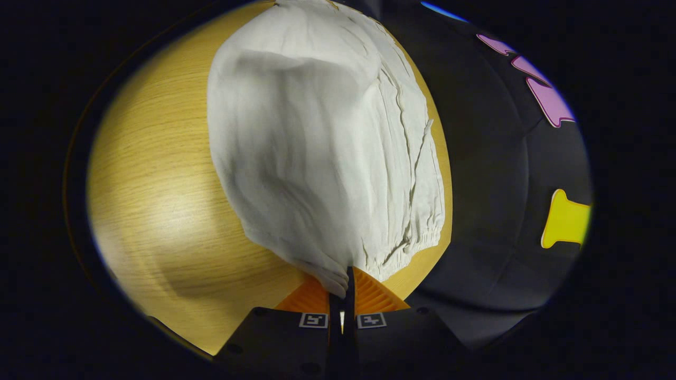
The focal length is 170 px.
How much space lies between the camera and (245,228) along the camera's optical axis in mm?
99

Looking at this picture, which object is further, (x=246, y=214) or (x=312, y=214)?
(x=312, y=214)

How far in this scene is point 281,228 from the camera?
0.363 feet

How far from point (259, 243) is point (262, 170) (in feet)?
0.189

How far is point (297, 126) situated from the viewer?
0.115 meters

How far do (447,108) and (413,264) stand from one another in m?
0.475

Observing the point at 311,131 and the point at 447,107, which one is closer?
the point at 311,131

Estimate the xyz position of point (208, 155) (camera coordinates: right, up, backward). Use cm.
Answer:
(-8.4, 2.8, -8.3)

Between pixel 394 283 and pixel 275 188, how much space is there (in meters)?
0.228

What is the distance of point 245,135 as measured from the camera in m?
0.095

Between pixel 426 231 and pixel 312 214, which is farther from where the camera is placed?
pixel 426 231

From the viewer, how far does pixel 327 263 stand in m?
0.123

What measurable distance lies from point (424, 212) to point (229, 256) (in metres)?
0.262

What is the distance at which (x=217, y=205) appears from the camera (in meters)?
0.088

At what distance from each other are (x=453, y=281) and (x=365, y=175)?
0.561 m

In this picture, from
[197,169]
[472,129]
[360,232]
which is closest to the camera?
[197,169]

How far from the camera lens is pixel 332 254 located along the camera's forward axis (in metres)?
0.133

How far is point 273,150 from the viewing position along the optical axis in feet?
0.350

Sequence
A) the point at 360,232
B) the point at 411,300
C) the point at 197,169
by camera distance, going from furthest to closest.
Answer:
the point at 411,300 > the point at 360,232 > the point at 197,169

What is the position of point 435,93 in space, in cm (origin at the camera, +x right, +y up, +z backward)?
(29.9, 35.4, -36.7)

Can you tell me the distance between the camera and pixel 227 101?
82 millimetres

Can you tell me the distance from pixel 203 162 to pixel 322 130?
95mm

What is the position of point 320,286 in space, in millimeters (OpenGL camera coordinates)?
(-13, -74, -103)
